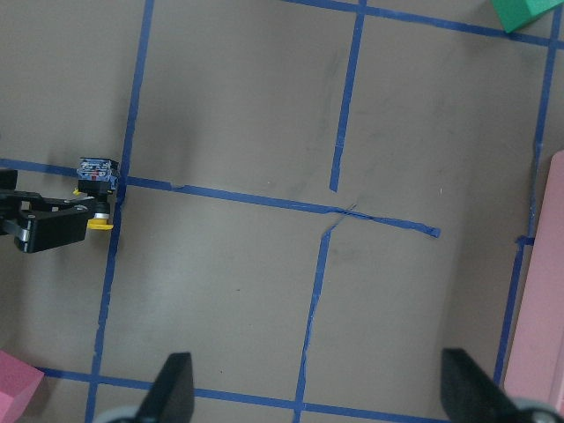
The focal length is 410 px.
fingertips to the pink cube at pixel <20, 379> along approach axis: 0.268 m
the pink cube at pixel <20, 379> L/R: Left
